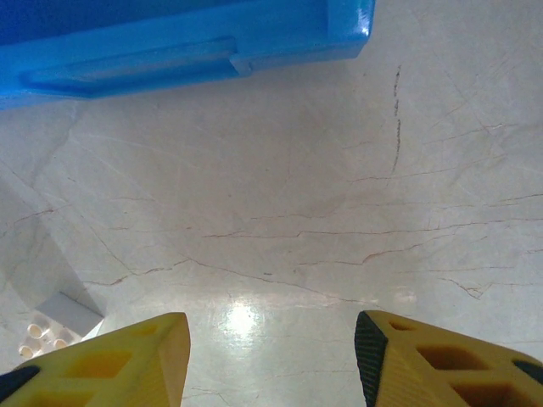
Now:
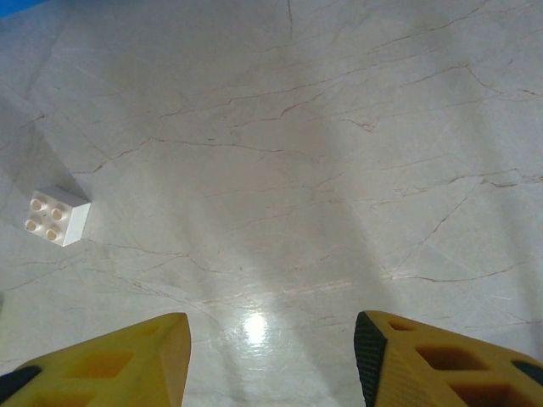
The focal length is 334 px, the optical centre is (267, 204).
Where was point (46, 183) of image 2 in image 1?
[48, 287]
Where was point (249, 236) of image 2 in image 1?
[298, 386]
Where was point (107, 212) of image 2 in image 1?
hidden
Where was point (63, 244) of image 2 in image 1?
hidden
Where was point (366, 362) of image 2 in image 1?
on the gripper
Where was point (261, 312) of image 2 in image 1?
out of view
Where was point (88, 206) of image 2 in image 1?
[100, 324]
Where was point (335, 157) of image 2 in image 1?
[424, 318]
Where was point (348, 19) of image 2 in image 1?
[475, 160]
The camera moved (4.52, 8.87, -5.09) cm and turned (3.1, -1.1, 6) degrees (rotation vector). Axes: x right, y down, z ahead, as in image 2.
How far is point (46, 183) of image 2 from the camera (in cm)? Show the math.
In image 1: (48, 287)
Lens distortion: small
Corrected for the turn = (48, 287) rotated by (-3.1, 1.1, -6) degrees = (64, 328)
Disparity in y = 328 - 183 = 145 px
Pixels from centre = 328 - 204 = 124 px
Depth = (focal length * move down - pixels from centre * move ahead) / disparity = (334 * 8.87 - 124 * (-5.09)) / 145 = (2962.58 - (-631.16)) / 145 = 3593.74 / 145 = 24.8 cm
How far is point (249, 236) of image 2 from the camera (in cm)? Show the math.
In image 1: (298, 386)
Lens distortion: small
Corrected for the turn = (298, 386) rotated by (-3.1, 1.1, -6) degrees = (326, 406)
Disparity in y = 406 - 236 = 170 px
Pixels from centre = 406 - 204 = 202 px
Depth = (focal length * move down - pixels from centre * move ahead) / disparity = (334 * 8.87 - 202 * (-5.09)) / 170 = (2962.58 - (-1028.18)) / 170 = 3990.76 / 170 = 23.5 cm
